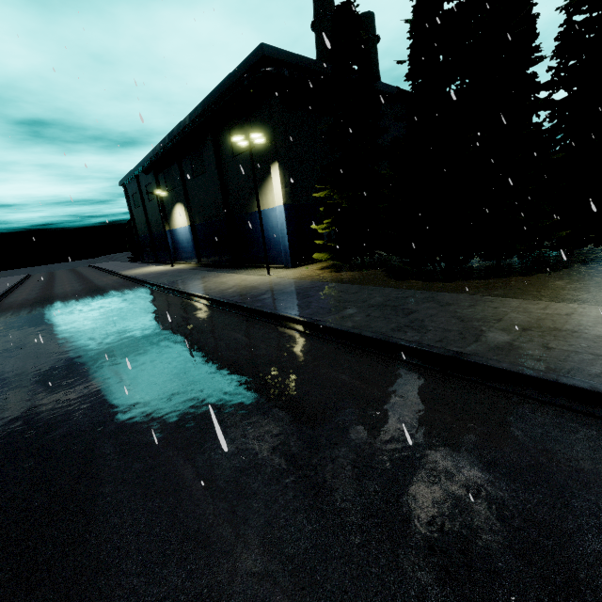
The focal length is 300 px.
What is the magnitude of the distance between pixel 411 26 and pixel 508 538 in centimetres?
1995

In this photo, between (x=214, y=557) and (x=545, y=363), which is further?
(x=545, y=363)

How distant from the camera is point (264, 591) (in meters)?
3.11

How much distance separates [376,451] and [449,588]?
6.16 feet

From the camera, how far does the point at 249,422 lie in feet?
19.3

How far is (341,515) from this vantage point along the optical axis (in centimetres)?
380

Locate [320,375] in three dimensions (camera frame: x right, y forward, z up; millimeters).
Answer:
(470, 7344, -1824)

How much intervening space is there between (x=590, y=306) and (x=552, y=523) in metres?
8.20

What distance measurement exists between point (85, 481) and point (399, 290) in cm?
1211

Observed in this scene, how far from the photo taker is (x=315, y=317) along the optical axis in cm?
1105

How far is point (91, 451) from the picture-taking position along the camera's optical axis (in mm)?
5609

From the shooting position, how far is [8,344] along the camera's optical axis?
44.4 feet

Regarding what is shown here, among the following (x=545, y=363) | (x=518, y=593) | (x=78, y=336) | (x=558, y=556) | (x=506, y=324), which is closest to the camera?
(x=518, y=593)

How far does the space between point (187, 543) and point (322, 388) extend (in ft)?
12.3

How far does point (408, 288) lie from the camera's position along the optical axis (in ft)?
46.4

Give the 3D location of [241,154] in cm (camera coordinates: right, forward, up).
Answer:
(-548, 2759, 1341)

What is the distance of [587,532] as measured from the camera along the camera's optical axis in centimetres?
327

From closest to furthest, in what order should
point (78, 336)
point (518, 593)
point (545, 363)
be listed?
point (518, 593) → point (545, 363) → point (78, 336)

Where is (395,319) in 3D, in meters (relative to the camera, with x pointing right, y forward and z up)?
(3.08, 9.80, -0.60)

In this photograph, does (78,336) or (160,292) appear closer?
(78,336)

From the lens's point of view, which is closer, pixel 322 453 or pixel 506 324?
pixel 322 453

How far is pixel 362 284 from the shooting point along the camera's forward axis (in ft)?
53.0

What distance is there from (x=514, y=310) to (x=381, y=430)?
22.3 ft
